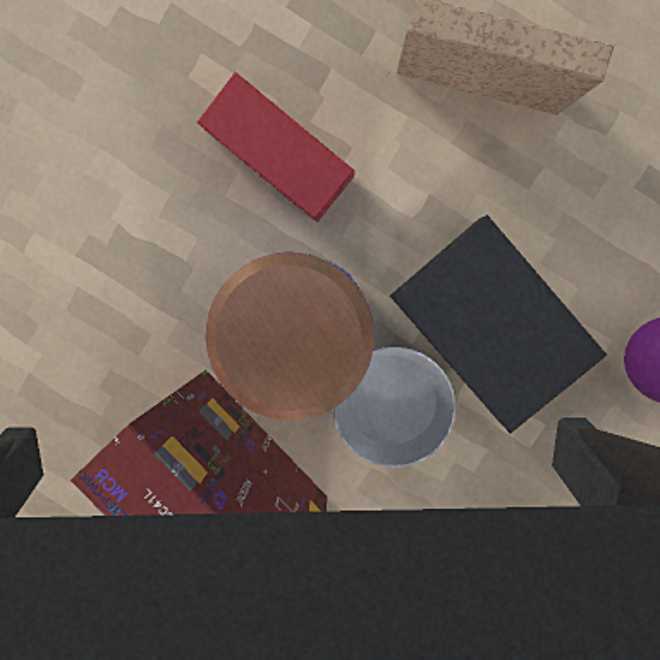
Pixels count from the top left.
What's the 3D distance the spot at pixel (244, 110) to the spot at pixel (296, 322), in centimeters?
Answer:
15 cm.
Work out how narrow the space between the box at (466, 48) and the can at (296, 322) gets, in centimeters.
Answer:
10 cm.
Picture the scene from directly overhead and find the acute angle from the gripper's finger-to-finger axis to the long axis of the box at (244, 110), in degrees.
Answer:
40°.
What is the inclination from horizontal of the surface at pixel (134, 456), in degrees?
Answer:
0°.
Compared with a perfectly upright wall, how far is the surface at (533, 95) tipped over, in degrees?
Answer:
0°.
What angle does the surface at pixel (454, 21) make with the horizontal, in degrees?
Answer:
0°.
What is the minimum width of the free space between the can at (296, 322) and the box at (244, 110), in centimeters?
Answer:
2 cm.
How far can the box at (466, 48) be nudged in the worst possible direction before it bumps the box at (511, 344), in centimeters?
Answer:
6 cm.
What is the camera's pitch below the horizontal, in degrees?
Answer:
84°.
